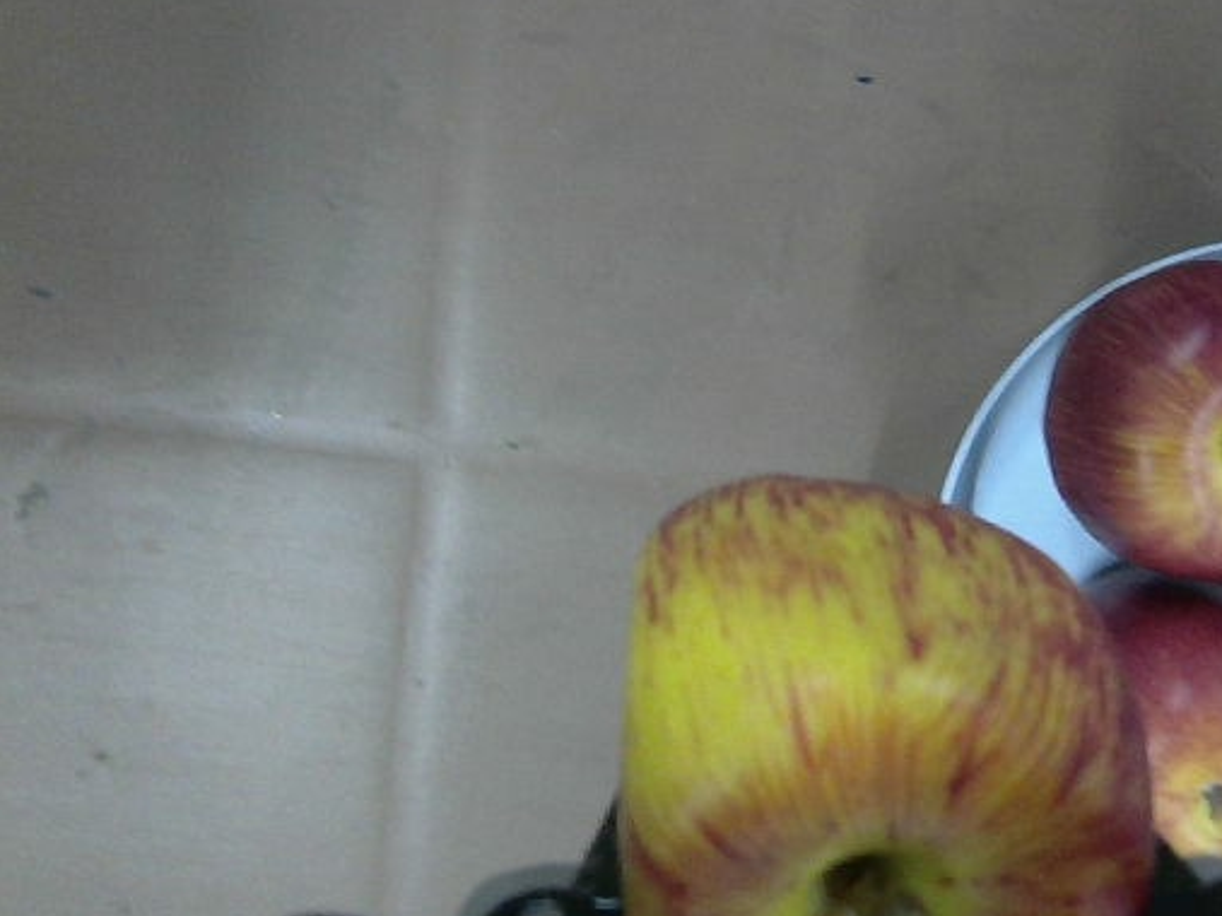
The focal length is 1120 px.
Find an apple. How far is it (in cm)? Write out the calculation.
Position in the image: (883, 743)
Opposite edges: (625, 724), (1136, 724)
Span in the image = 1136 - 625 = 511 px
True span ~ 5.4 cm
Depth = focal length * true span / span in the image = 1120 * 5.4 / 511 = 11.8 cm
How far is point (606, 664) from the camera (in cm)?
33.8
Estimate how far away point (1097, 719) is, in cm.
11.6
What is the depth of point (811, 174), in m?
0.316
